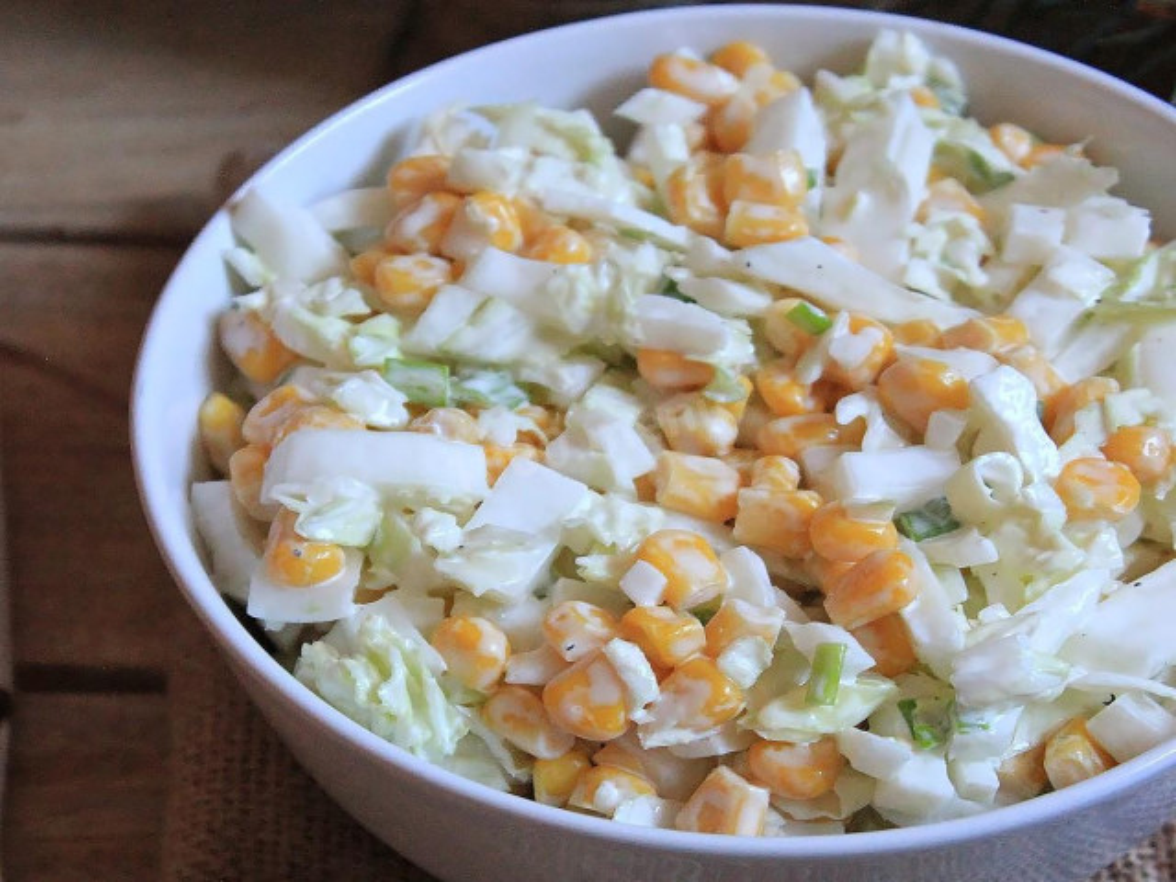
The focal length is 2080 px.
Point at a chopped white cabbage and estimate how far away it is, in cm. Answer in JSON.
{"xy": [842, 282], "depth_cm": 24.0}
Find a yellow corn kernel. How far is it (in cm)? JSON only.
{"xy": [871, 588], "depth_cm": 21.0}
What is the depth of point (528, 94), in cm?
27.5
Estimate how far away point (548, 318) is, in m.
0.240
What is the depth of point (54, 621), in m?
0.264
